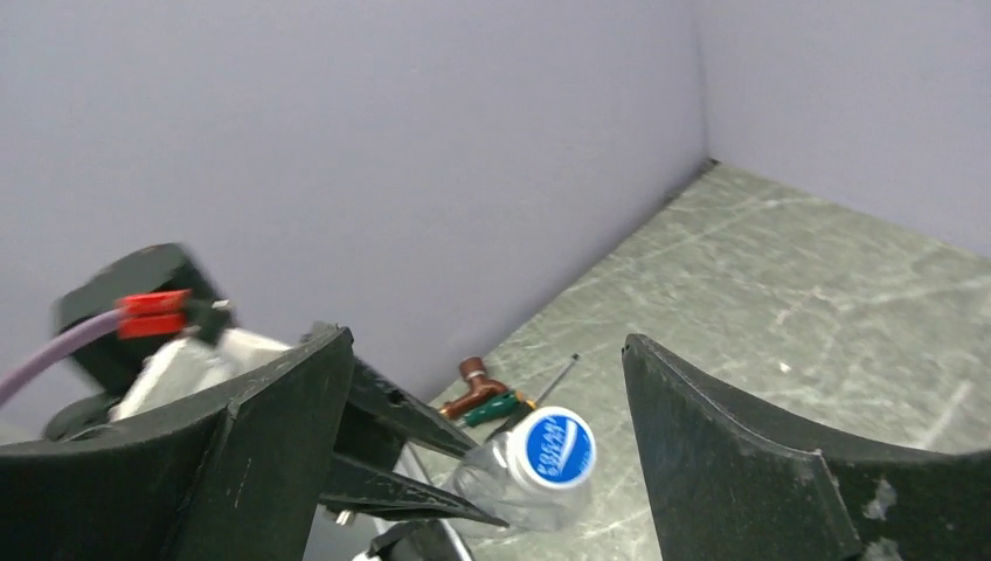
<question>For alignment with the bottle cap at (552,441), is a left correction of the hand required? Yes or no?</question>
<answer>no</answer>
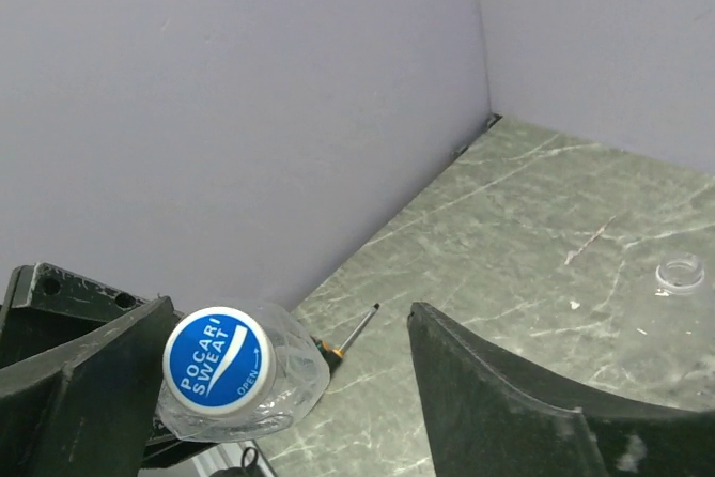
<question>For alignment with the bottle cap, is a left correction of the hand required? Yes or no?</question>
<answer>yes</answer>
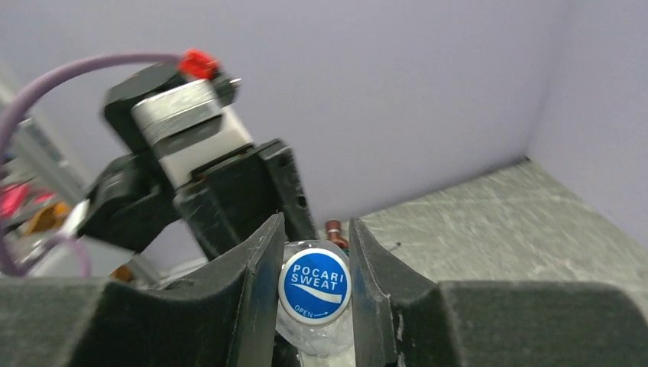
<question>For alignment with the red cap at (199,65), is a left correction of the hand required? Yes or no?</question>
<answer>yes</answer>
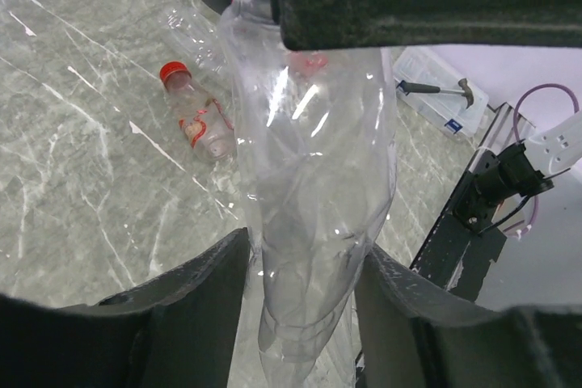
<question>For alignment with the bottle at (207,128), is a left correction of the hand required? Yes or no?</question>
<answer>yes</answer>
